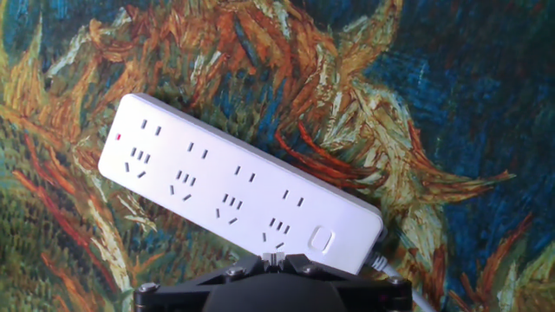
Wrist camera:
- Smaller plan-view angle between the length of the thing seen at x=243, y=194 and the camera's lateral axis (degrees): 24
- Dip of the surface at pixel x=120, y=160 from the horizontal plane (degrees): 1
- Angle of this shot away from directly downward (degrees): 16
